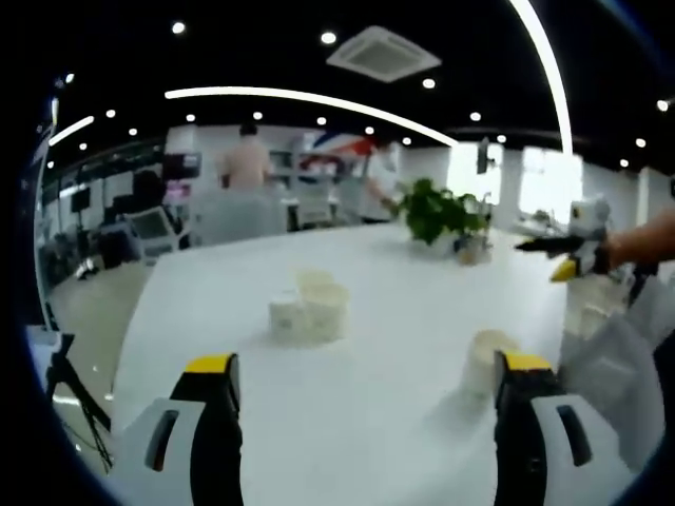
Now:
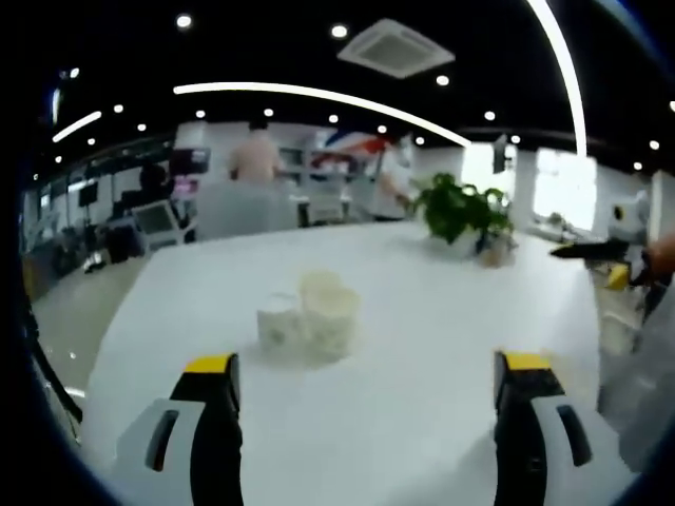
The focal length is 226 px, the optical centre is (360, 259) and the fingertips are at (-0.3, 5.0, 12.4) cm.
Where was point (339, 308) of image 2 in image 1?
[334, 299]
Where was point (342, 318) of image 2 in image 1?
[336, 309]
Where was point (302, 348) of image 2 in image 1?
[304, 335]
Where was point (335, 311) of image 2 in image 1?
[331, 302]
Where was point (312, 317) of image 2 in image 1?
[312, 308]
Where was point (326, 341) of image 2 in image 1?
[323, 326]
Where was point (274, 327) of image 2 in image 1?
[283, 316]
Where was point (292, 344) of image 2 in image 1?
[297, 331]
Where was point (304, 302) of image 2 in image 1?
[304, 296]
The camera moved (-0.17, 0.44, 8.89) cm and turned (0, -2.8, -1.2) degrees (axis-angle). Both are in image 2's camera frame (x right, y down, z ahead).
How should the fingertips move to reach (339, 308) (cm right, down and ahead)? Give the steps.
In image 1: (334, 299)
Lens distortion: too large to triangulate
Depth by eye ≈ 28.4 cm
Right of the camera = (x - centre x) × depth / focal length = (339 - 360) × 28.4 / 226 = -2.6 cm
Down from the camera = (y - centre y) × depth / focal length = (308 - 259) × 28.4 / 226 = 6.2 cm
Offset = (right, down, depth) - fingertips = (-2.6, 6.2, 28.4) - (-0.3, 5.0, 12.4) = (-2.3, 1.2, 16.0) cm
Is that point where the fingertips would close? no
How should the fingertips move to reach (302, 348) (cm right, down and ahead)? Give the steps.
In image 1: (304, 335)
Lens distortion: too large to triangulate
Depth by eye ≈ 28.7 cm
Right of the camera ≈ -8.1 cm
Down from the camera ≈ 12.3 cm
Offset = (right, down, depth) - fingertips = (-8.1, 12.3, 28.7) - (-0.3, 5.0, 12.4) = (-7.8, 7.3, 16.3) cm
Is that point where the fingertips would close? no
